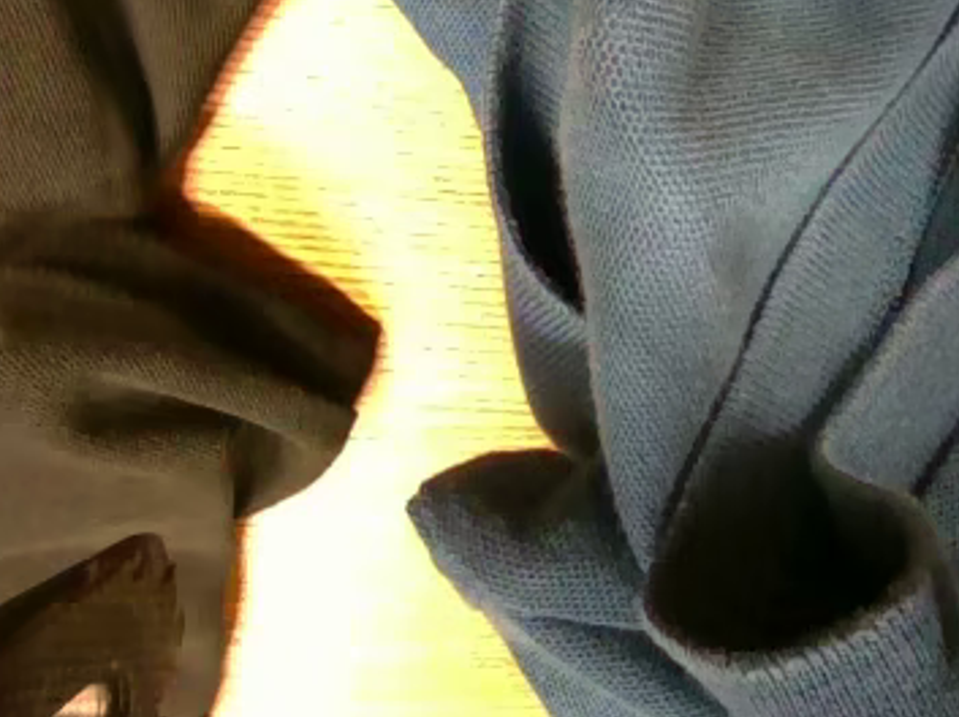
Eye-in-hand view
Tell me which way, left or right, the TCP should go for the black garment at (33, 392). Left.
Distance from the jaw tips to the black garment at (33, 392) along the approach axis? 4.7 centimeters.
